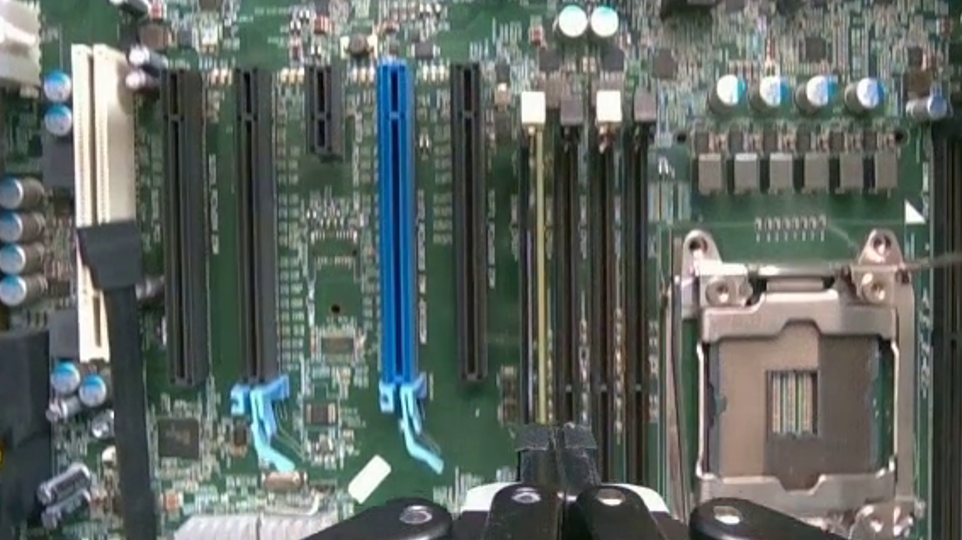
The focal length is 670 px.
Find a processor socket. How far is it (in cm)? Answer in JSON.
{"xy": [806, 343], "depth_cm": 19.7}
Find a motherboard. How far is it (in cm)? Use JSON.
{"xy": [466, 185], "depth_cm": 19.1}
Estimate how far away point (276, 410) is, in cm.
19.6
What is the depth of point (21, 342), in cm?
18.3
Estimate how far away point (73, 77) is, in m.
0.177
